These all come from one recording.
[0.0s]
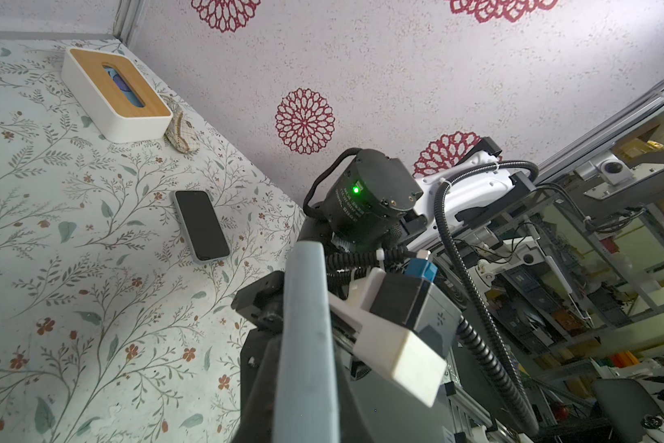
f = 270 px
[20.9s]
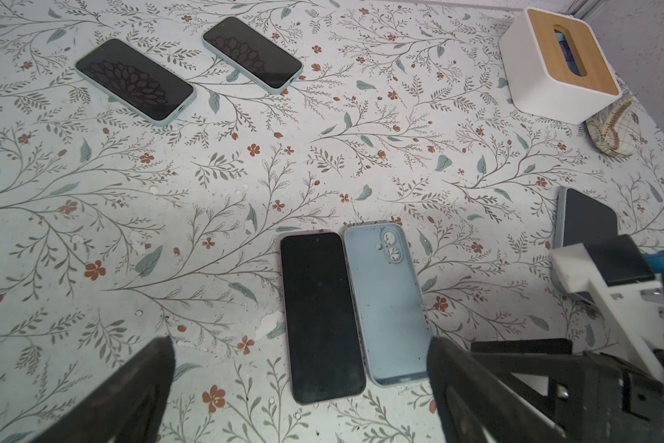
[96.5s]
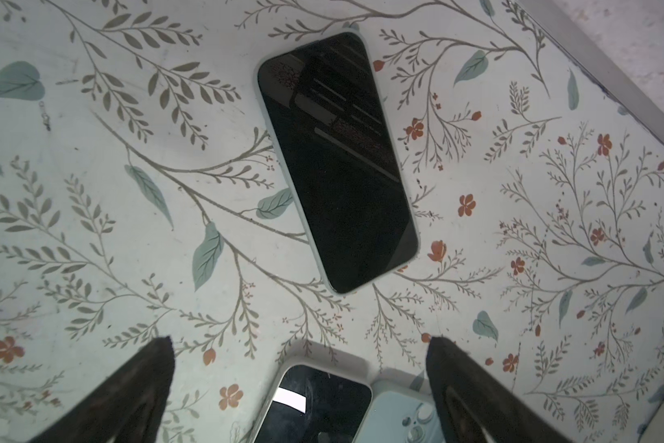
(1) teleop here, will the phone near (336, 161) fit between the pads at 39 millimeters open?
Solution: No
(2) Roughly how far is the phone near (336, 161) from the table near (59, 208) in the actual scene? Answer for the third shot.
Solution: Roughly 159 millimeters
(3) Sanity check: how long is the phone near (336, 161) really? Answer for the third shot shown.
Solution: Roughly 146 millimeters
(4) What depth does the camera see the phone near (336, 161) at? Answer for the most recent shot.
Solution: Roughly 174 millimeters
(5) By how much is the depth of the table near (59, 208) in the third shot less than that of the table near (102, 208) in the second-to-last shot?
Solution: 148 millimeters
